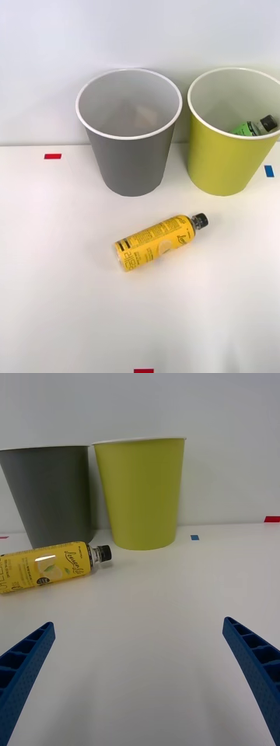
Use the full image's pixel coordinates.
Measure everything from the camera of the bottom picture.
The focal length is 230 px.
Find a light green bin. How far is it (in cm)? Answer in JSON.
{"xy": [141, 496], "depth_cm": 46.4}
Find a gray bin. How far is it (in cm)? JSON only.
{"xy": [49, 496], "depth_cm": 48.0}
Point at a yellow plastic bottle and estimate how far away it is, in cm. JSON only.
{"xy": [49, 565], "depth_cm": 38.2}
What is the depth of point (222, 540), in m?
0.556
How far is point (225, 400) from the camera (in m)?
0.539
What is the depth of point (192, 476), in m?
0.625
